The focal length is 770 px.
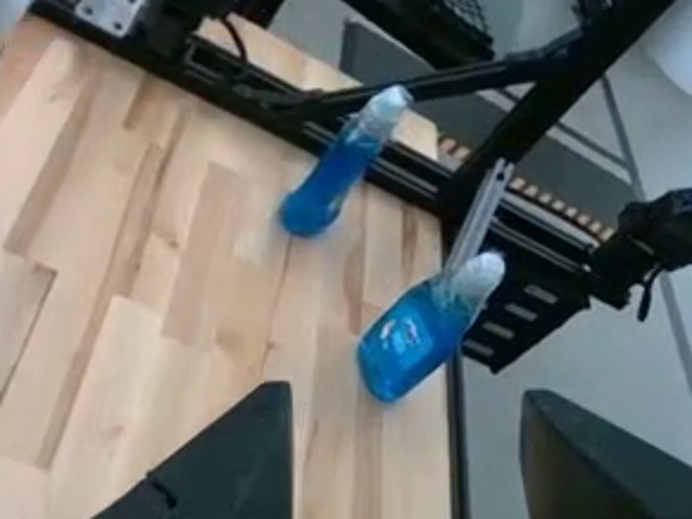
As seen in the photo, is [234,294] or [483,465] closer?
[234,294]

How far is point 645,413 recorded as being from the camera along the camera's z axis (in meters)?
2.364

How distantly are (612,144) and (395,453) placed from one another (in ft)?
9.849

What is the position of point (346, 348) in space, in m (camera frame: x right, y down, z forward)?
(0.000, 0.080, 0.690)

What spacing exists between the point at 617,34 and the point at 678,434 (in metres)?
1.999

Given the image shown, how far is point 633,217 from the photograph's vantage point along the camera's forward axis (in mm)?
927

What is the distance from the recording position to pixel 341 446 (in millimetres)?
623

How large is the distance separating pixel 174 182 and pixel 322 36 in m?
1.709

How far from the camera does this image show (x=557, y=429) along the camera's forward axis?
9.0 cm

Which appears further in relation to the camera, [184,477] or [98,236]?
[98,236]

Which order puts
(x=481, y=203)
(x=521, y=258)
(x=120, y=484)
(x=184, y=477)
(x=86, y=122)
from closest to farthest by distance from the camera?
(x=184, y=477), (x=120, y=484), (x=86, y=122), (x=481, y=203), (x=521, y=258)

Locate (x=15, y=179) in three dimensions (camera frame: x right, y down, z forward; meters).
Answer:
(-0.261, -0.062, 0.609)

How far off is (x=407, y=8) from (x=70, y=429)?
27.89 inches

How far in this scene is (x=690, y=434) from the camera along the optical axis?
7.943ft

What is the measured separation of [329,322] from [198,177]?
183 mm

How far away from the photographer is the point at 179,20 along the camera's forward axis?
77.9 cm

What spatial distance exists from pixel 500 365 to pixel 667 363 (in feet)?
5.873

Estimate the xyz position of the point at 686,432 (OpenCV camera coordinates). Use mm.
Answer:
(1077, 547, 2415)

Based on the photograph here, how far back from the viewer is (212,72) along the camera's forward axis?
0.795 metres

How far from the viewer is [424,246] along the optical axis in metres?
0.845

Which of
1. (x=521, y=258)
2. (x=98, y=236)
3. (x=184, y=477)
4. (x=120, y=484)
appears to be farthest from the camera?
(x=521, y=258)

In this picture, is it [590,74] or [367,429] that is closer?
[367,429]

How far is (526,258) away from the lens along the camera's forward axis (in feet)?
3.028
